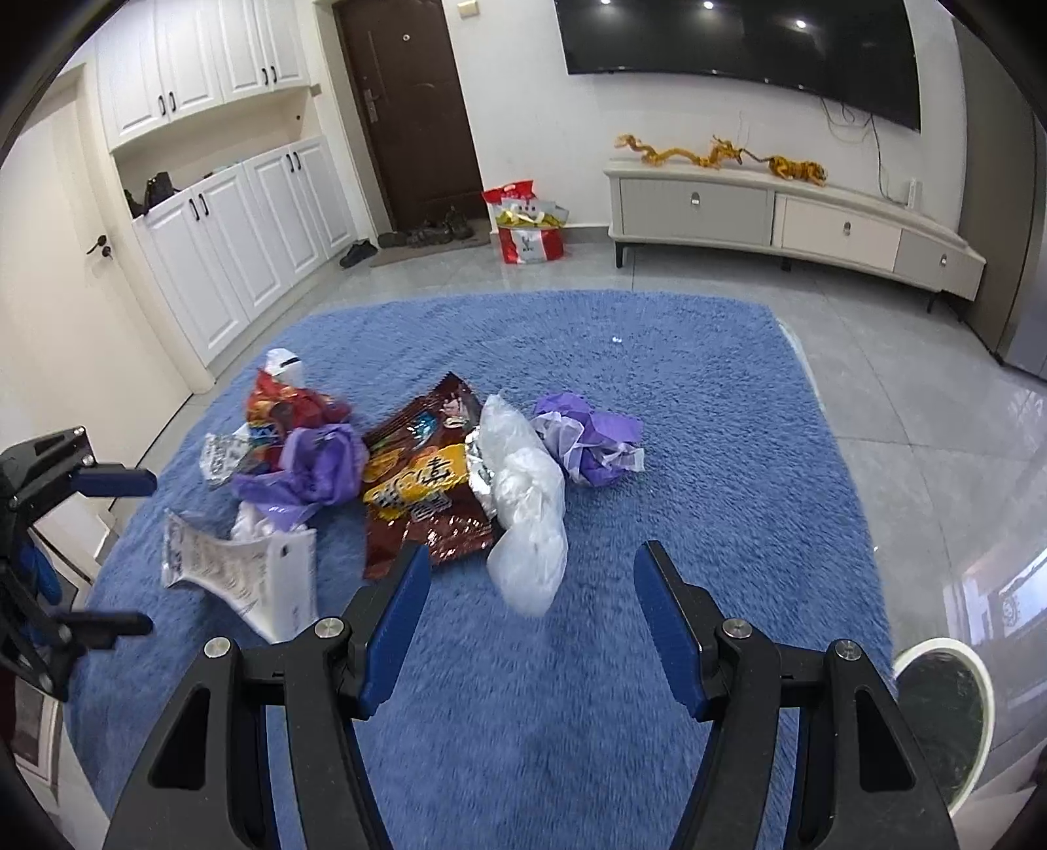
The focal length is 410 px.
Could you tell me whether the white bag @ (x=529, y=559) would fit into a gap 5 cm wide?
Yes
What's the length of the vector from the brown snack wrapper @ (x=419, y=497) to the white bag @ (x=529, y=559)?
Around 6.9 cm.
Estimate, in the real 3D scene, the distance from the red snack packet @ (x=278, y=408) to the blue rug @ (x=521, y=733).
Just about 21.0 cm.
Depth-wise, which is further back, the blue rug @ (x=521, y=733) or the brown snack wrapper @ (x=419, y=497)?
The farther one is the brown snack wrapper.
